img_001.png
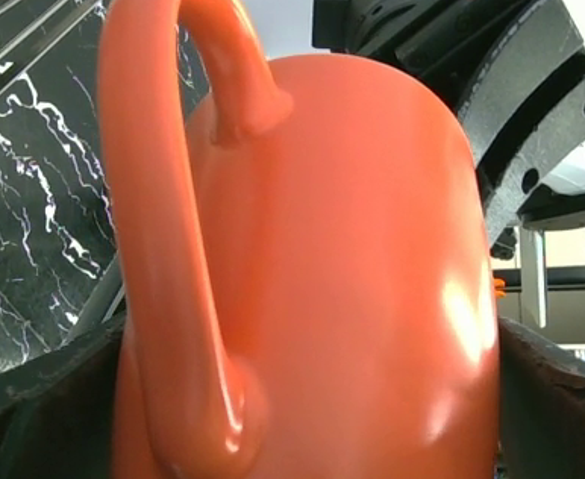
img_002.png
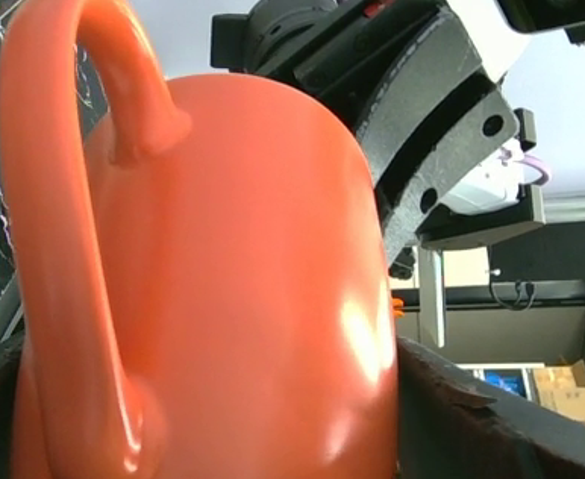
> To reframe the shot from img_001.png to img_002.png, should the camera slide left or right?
right
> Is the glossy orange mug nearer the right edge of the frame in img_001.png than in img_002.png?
yes
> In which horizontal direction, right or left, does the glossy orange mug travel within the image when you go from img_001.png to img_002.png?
left
